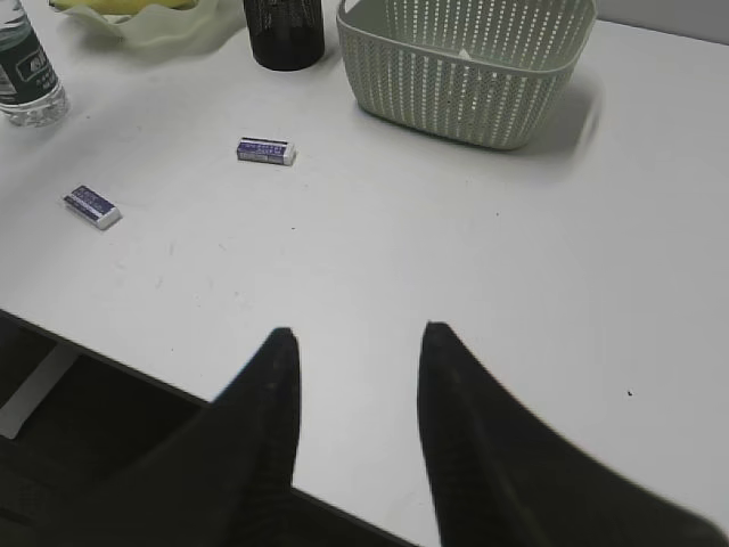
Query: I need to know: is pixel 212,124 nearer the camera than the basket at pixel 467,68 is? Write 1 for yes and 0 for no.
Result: 0
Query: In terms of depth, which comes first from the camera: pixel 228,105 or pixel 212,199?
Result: Pixel 212,199
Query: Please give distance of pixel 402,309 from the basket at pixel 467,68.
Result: 19.1 centimeters
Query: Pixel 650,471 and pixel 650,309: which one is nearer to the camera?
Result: Pixel 650,471
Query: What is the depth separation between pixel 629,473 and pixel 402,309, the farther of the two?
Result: 7.1 centimeters
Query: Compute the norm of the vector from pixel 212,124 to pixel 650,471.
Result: 44.2 centimeters
